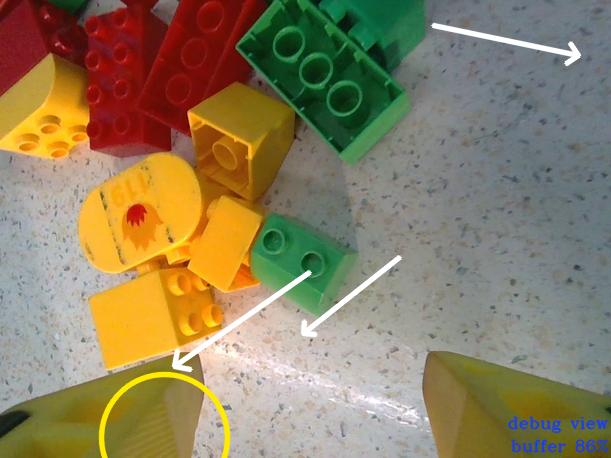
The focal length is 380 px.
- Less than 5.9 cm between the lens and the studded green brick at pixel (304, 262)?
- No
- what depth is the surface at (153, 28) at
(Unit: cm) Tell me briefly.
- 17.3 cm, roughly.
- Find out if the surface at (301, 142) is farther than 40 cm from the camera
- No
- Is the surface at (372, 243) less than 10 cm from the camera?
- No
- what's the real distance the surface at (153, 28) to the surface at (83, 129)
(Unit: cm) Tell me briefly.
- My estimate is 6.2 cm.
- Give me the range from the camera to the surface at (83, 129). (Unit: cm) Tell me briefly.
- The depth is 18.9 cm.
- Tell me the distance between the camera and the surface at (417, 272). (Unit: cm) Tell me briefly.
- I'd say 14.6 cm.
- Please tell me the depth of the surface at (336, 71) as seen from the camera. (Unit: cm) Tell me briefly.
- I'd estimate 13.8 cm.
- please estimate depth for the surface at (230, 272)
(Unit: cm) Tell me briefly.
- Close to 13.7 cm.
